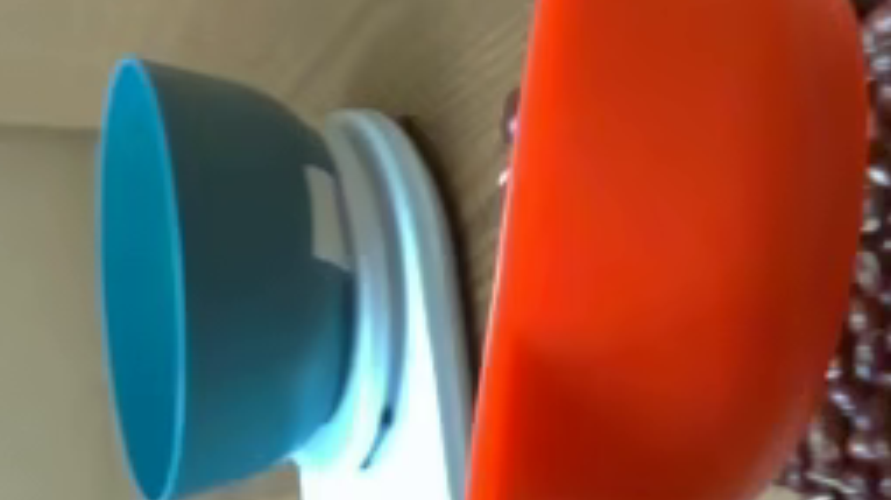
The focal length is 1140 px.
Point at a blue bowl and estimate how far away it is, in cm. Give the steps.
Pixel: (225, 274)
Endpoints: (212, 79), (240, 477)
Size in pixels = √((240 − 212)² + (477 − 79)²) = 399 px
True size ≈ 13.7 cm
Distance from the camera = focal length × true size ÷ size in pixels = 1140 × 13.7 ÷ 399 = 39.1 cm
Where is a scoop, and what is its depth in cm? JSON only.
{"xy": [683, 218], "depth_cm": 9.4}
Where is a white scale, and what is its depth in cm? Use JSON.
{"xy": [379, 459], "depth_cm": 42.6}
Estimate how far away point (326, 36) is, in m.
0.530
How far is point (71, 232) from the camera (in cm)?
116.6
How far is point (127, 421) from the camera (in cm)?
47.6
